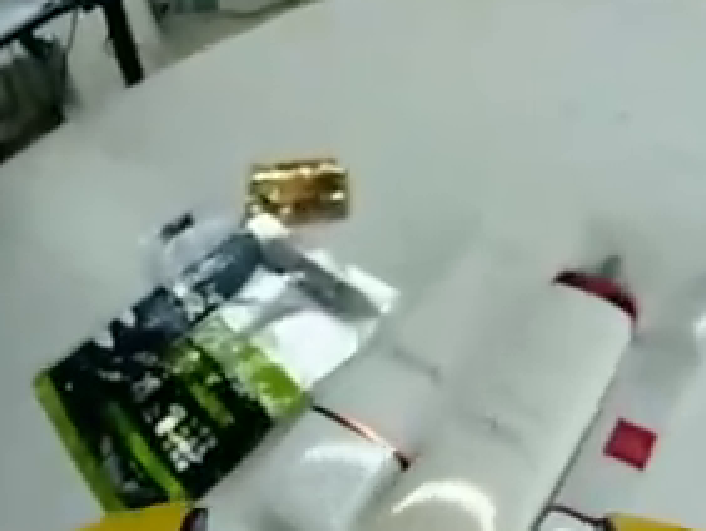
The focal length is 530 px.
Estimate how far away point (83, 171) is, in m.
0.393
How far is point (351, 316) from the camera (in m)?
0.240
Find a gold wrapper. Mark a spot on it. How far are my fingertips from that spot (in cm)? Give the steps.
Where the fingertips would meet: pixel (420, 486), depth ≈ 12.8 cm
Gold wrapper: pixel (299, 191), depth ≈ 31.9 cm
Forward = object depth - fingertip depth = 31.9 - 12.8 = 19.1 cm
Right of the fingertips ≈ -5.9 cm
Down from the fingertips ≈ -10.4 cm
Total distance = √(forward² + right² + down²) = √(19.1² + (-5.9)² + (-10.4)²) = 22.5 cm
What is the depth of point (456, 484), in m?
0.142
